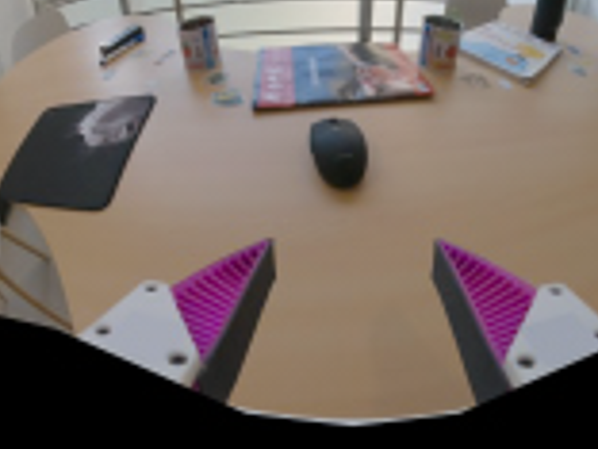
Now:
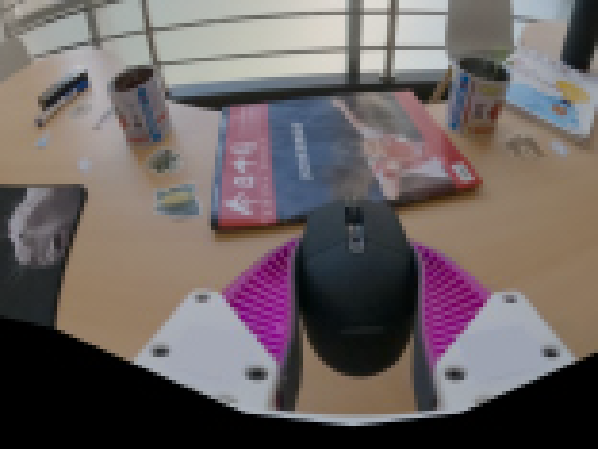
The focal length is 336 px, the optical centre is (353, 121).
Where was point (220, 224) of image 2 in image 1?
[258, 107]
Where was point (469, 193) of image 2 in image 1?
[425, 100]
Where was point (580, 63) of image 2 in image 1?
[546, 34]
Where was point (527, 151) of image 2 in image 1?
[477, 83]
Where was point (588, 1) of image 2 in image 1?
out of view
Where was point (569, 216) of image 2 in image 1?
[501, 121]
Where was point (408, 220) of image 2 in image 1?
[380, 110]
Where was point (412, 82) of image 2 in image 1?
hidden
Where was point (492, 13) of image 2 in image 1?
out of view
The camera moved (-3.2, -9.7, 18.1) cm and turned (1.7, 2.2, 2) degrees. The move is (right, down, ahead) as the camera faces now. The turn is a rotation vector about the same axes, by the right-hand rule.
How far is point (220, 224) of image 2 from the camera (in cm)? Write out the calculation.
Match in image 1: (258, 107)
Lens distortion: too large to triangulate
Depth by eye ≈ 28.2 cm
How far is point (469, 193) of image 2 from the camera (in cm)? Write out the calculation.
Match in image 1: (425, 100)
Lens distortion: too large to triangulate
Depth by eye ≈ 33.5 cm
